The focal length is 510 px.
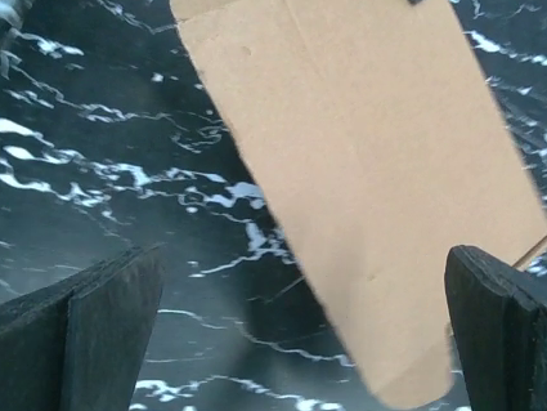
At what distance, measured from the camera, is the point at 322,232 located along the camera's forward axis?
22.1 cm

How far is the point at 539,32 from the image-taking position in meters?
0.439

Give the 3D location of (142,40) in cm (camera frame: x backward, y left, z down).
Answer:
(-36.8, 9.2, -11.7)

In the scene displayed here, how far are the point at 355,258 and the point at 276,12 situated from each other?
112mm

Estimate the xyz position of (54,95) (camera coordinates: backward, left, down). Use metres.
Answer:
(-0.345, 0.142, -0.072)

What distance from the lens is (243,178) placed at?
349mm

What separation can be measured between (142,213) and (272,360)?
0.123m

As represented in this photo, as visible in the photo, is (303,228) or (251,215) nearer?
(303,228)

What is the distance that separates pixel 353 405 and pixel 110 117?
0.244 metres

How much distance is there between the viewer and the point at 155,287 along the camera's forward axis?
0.146 m

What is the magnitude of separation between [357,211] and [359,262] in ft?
0.074

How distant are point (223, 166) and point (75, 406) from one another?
25.6 cm

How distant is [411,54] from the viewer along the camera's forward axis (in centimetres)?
24.1

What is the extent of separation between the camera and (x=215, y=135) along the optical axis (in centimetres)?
35.5

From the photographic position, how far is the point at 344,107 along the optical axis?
0.226 meters

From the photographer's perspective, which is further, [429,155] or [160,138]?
[160,138]

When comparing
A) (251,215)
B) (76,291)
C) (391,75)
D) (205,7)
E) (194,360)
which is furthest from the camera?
(251,215)

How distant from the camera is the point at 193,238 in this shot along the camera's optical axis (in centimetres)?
33.1

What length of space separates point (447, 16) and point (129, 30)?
0.741ft

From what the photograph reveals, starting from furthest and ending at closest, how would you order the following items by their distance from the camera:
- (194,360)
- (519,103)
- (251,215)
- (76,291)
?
(519,103) → (251,215) → (194,360) → (76,291)

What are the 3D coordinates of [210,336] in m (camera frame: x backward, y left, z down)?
(-0.314, 0.038, 0.080)

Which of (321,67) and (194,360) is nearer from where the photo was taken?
(321,67)

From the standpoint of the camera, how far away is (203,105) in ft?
1.183
